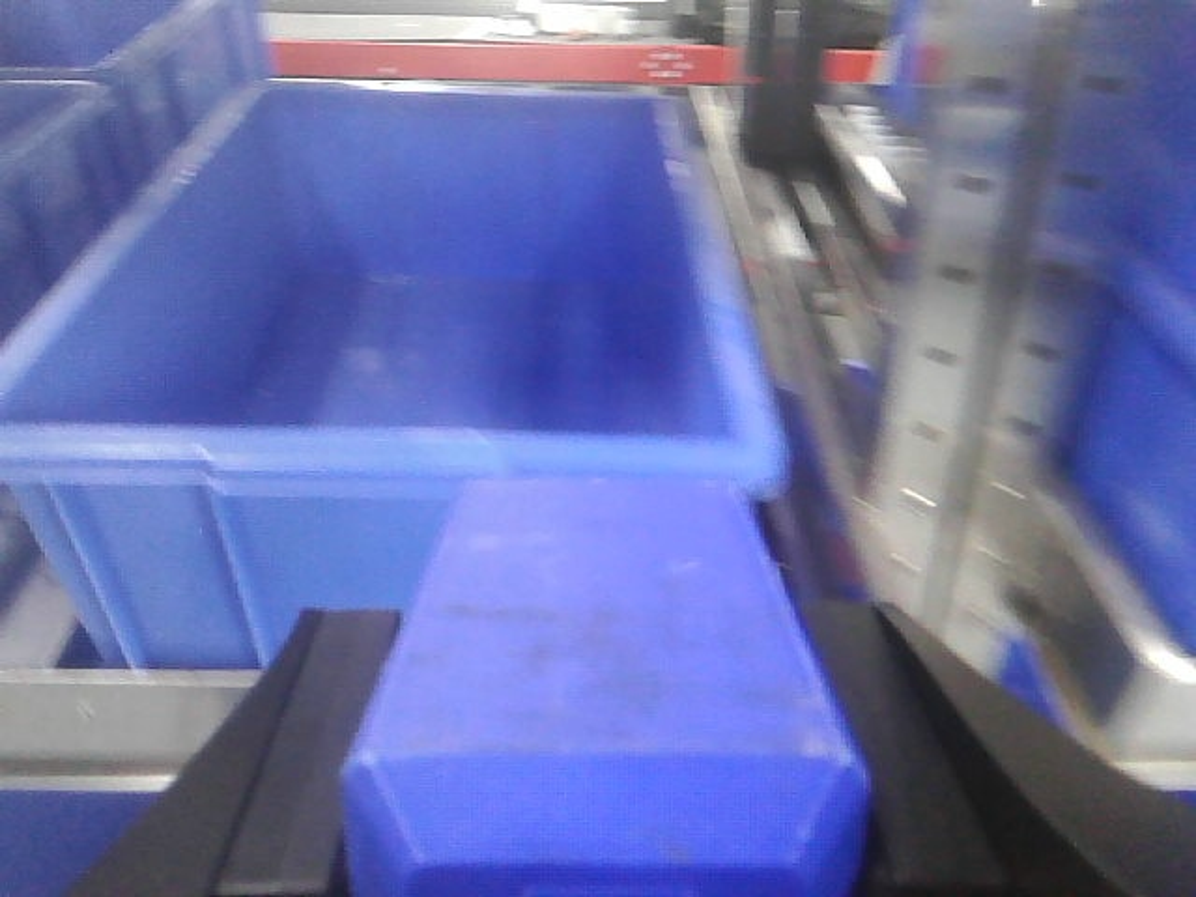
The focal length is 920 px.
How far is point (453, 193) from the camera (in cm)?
77.4
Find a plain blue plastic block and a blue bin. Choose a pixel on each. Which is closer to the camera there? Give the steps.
Plain blue plastic block: at (604, 718), depth: about 7.4 cm
Blue bin: at (376, 298), depth: about 78.6 cm
Compare the depths: 7.4 < 78.6
Closer to the camera: plain blue plastic block
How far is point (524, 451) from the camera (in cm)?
38.1
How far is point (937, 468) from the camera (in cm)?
56.0
